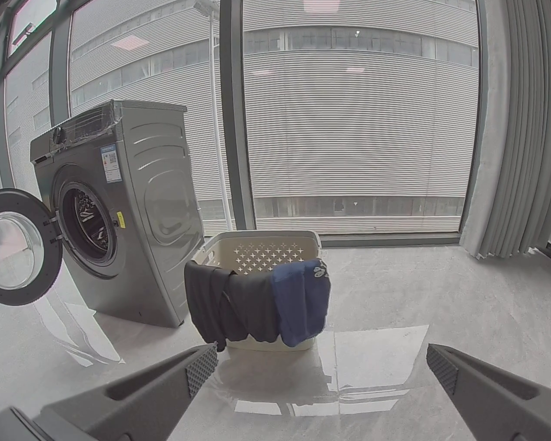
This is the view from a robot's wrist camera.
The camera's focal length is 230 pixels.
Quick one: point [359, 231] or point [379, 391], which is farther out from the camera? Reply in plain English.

Point [359, 231] is deeper.

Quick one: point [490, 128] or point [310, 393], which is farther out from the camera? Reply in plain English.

Point [490, 128] is deeper.

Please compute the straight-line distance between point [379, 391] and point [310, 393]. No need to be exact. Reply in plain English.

Straight line: 21 centimetres.

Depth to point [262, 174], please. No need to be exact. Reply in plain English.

It's 137 centimetres away.

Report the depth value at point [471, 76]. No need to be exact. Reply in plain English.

Around 92 centimetres.

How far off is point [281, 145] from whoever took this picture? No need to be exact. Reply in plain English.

Somewhere near 129 centimetres.

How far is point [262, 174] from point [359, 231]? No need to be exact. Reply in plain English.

~71 centimetres

